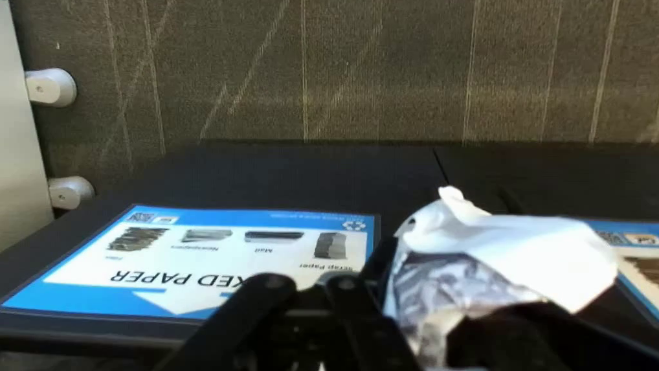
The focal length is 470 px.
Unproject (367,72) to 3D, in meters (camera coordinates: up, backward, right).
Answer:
(0.211, -0.896, 0.070)

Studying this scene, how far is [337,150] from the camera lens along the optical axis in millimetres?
812

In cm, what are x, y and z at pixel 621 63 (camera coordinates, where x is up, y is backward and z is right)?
(21.0, -84.4, 50.1)

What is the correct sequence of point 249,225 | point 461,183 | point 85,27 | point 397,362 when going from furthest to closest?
1. point 85,27
2. point 461,183
3. point 249,225
4. point 397,362

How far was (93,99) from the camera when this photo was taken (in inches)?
38.13

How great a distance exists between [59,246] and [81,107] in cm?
63.6

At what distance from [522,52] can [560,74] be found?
0.080 meters

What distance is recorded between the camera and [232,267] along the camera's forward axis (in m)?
0.401

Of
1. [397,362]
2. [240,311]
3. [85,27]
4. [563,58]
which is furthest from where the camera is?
[85,27]

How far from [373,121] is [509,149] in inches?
9.99

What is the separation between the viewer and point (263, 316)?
0.110 m

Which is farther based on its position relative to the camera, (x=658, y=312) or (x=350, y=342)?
(x=658, y=312)

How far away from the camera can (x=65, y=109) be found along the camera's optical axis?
98.1 cm

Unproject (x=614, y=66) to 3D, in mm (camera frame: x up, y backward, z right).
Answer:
(206, -847, 491)

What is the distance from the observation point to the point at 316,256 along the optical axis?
1.388 ft

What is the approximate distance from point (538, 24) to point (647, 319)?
0.639 metres

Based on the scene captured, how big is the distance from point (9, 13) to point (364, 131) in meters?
0.724

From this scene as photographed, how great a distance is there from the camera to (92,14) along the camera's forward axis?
2.987 feet

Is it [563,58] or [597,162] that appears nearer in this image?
[597,162]

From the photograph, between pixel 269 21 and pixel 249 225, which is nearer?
pixel 249 225

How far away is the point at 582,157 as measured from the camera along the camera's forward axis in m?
0.775

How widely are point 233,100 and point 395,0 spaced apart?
1.171 feet

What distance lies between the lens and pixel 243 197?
0.577 meters
